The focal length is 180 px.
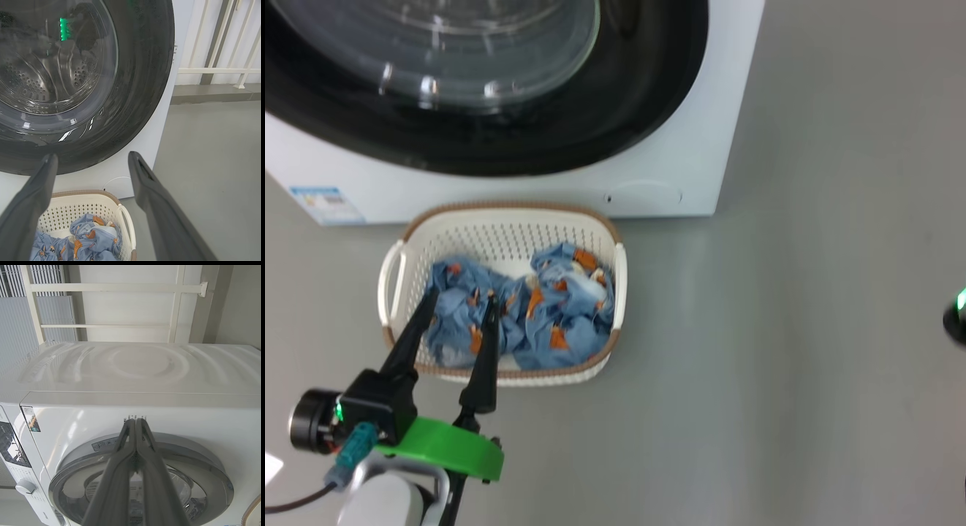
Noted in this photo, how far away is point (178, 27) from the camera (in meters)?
0.352

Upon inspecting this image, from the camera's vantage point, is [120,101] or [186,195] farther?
[186,195]

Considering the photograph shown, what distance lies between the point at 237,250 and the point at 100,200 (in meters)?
0.394

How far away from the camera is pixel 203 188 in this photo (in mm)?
709

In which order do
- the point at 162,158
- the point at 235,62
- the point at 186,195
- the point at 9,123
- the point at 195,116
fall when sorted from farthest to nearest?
the point at 235,62, the point at 195,116, the point at 162,158, the point at 186,195, the point at 9,123

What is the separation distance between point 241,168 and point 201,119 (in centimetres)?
43.6

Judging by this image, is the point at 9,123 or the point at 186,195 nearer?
the point at 9,123

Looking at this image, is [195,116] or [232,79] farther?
[232,79]

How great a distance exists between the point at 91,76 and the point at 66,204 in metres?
0.337

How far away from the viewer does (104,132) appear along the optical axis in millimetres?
379

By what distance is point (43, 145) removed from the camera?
0.353 m

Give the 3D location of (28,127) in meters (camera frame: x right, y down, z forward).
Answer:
(-0.218, -0.007, 0.356)

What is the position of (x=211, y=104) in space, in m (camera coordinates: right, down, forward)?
(0.594, -0.195, 1.436)

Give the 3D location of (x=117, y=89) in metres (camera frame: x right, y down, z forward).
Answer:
(-0.026, -0.082, 0.360)

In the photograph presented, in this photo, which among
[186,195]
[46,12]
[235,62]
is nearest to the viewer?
[46,12]

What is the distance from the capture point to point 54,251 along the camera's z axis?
0.394 m

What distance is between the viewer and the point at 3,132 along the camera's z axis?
1.048ft

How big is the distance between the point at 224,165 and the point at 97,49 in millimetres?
747

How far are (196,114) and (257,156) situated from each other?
16.72 inches

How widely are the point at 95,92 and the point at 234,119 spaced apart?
1.121m

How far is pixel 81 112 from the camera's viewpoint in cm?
39.1

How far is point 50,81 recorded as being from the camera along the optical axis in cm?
35.1

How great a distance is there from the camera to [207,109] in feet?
4.416
